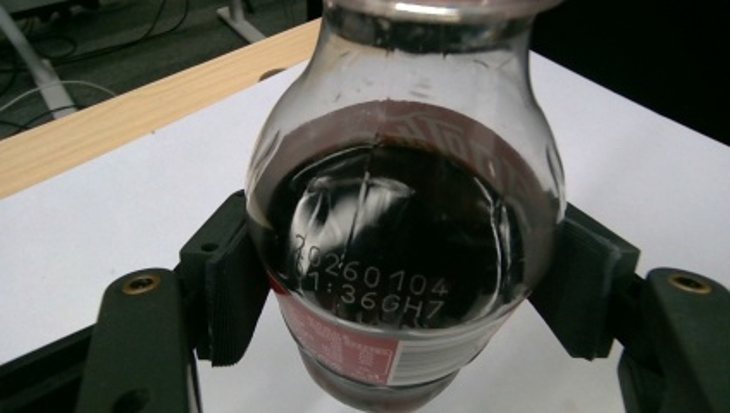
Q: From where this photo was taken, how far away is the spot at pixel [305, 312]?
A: Roughly 76 mm.
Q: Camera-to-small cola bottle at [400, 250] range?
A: Roughly 67 mm.
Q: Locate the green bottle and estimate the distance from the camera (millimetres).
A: I can't answer that: there isn't a green bottle in the photo.
